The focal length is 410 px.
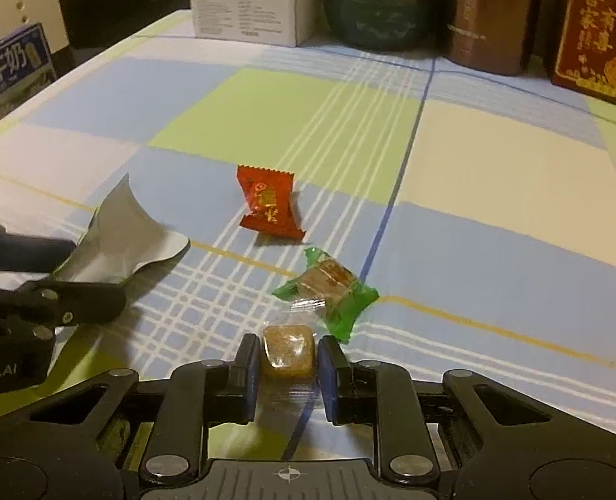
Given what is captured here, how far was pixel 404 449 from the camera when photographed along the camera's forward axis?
6.3cm

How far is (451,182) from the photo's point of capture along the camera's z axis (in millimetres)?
249

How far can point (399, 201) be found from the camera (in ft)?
0.778

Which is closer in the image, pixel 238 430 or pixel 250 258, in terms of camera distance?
pixel 238 430

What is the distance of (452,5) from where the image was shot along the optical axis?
0.359m

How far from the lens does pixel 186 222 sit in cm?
22.3

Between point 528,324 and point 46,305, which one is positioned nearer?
point 46,305

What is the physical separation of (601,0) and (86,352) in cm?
50.2

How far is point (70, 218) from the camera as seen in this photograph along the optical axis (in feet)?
0.738

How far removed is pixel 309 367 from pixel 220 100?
0.838 feet

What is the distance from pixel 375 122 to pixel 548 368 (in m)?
0.213

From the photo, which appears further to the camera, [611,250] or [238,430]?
[611,250]

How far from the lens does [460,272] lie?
0.652 ft

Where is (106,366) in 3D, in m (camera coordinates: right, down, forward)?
(-0.087, 0.051, 0.161)

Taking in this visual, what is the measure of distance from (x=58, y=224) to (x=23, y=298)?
12.3cm

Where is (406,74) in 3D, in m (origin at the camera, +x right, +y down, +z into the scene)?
(0.095, -0.167, 0.367)

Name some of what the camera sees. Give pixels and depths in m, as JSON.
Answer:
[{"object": "green-wrapped candy", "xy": [326, 287], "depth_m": 0.179}, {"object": "red candy", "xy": [269, 203], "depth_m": 0.216}, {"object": "brown candy", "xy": [288, 349], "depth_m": 0.142}]

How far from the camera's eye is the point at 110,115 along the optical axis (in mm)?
313
